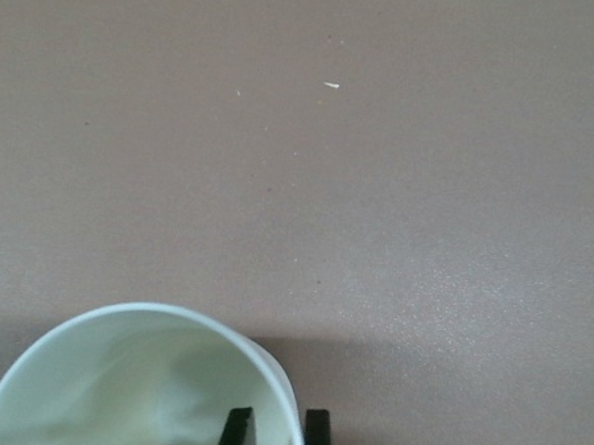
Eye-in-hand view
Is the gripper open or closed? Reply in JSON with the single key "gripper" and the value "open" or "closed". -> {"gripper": "open"}
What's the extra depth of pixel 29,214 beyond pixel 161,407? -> 2.8 cm
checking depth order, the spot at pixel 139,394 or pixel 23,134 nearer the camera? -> The spot at pixel 139,394
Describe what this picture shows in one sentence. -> A pale, round cup or bowl sits on a brownish-grey surface with a few specks on it, and two dark gripper tips are visible at the bottom edge on either side of its rim.
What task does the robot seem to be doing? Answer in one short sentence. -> It seems to be lining up to grasp a pale cup or bowl by its rim.
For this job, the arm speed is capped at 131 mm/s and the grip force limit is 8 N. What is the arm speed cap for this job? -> 131 mm/s
